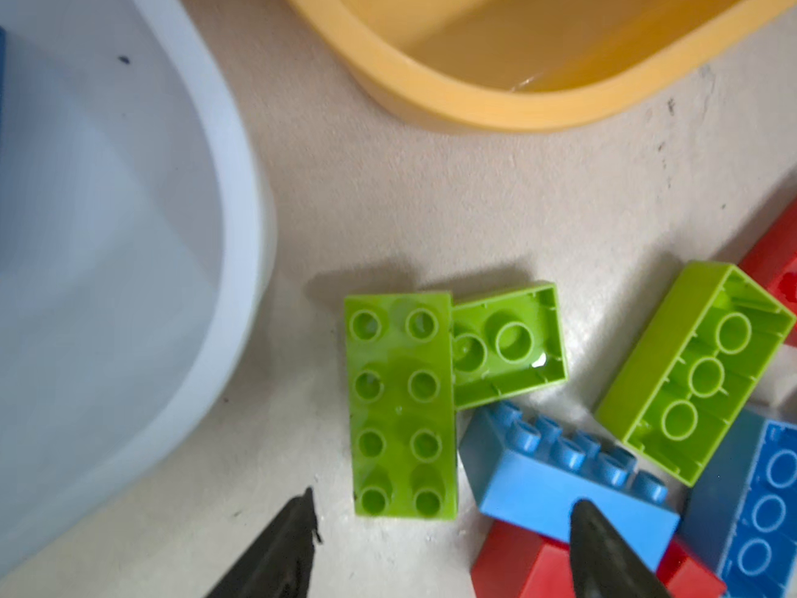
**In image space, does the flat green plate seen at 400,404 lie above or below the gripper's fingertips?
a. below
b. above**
b

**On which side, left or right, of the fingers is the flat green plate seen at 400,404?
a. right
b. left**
b

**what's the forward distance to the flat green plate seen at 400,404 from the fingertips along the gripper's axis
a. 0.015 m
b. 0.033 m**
b

